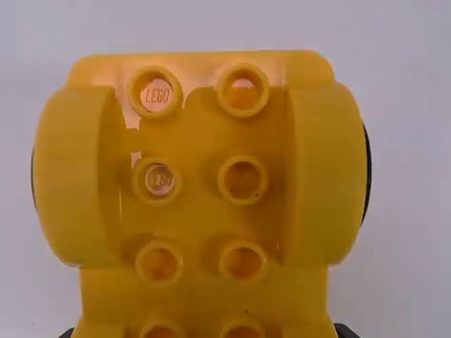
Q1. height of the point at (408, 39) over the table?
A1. approx. 0.0 centimeters

